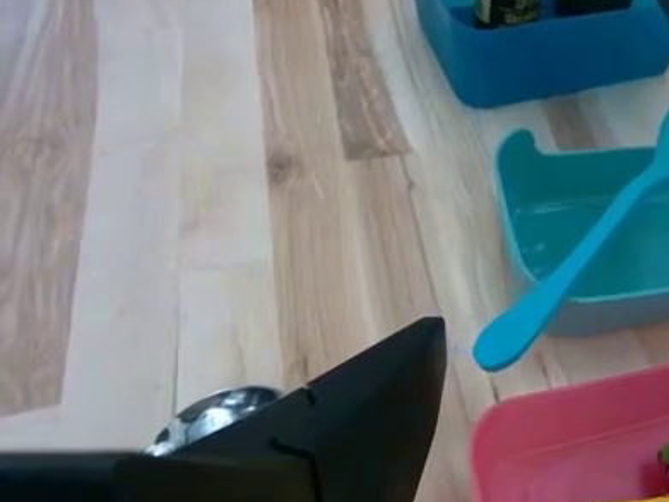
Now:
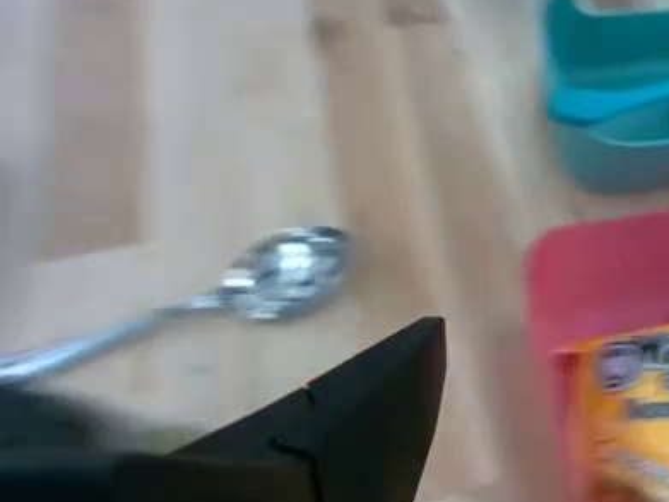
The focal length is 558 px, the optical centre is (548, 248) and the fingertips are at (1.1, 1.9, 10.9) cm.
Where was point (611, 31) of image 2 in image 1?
[573, 169]
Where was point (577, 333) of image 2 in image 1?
[535, 500]
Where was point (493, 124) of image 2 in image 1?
[451, 263]
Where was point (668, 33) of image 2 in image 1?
[630, 169]
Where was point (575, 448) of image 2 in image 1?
out of view
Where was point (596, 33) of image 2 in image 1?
[556, 172]
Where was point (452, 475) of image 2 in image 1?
out of view
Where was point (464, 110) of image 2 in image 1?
[421, 250]
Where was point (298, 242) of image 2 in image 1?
[229, 406]
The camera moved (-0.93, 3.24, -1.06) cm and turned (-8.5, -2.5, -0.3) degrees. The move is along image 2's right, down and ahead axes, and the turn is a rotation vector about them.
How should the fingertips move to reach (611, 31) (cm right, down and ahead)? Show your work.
Match in image 1: (573, 169)
Lens distortion: small
Corrected for the turn = (573, 169) rotated by (8.5, 2.5, 0.3) degrees = (599, 82)
Parallax in y = 82 − 31 = 51 px
Pixels from centre = 82 − 248 = -166 px
Depth = (focal length × move down − pixels from centre × move ahead) / parallax = (558 × 3.24 − (-166) × (-1.06)) / 51 = (1807.92 − 175.96) / 51 = 1631.96 / 51 = 32.0 cm
Right of the camera = (x − centre x) × depth / focal length = (611 − 548) × 32.0 / 558 = 3.6 cm
Down from the camera = (y − centre y) × depth / focal length = (31 − 248) × 32.0 / 558 = -12.4 cm
Offset = (right, down, depth) − fingertips = (3.6, -12.4, 32.0) − (1.1, 1.9, 10.9) = (2.5, -14.3, 21.1) cm
Would closing now pinch that exact spot? no
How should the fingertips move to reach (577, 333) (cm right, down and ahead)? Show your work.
Match in image 1: (535, 500)
Lens distortion: small
Corrected for the turn = (535, 500) rotated by (8.5, 2.5, 0.3) degrees = (558, 406)
Parallax in y = 406 − 333 = 73 px
Pixels from centre = 406 − 248 = 158 px
Depth = (focal length × move down − pixels from centre × move ahead) / parallax = (558 × 3.24 − 158 × (-1.06)) / 73 = (1807.92 − (-167.48)) / 73 = 1975.4 / 73 = 27.1 cm
Right of the camera = (x − centre x) × depth / focal length = (577 − 548) × 27.1 / 558 = 1.4 cm
Down from the camera = (y − centre y) × depth / focal length = (333 − 248) × 27.1 / 558 = 4.1 cm
Offset = (right, down, depth) − fingertips = (1.4, 4.1, 27.1) − (1.1, 1.9, 10.9) = (0.3, 2.2, 16.2) cm
Would closing now pinch that exact spot? no
